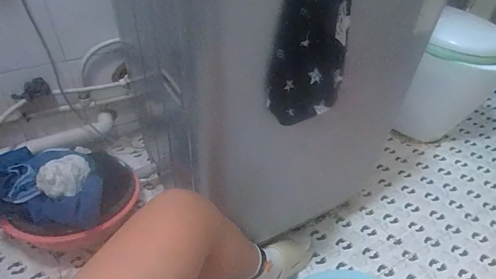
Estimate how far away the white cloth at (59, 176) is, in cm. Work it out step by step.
Opposite edges: (36, 175), (88, 175)
True size ≈ 13.1 cm
Size in the image = 88 - 36 = 52 px
Focal length ≈ 330 px
Distance from the camera = focal length × true size / size in the image = 330 × 13.1 / 52 = 83.1 cm
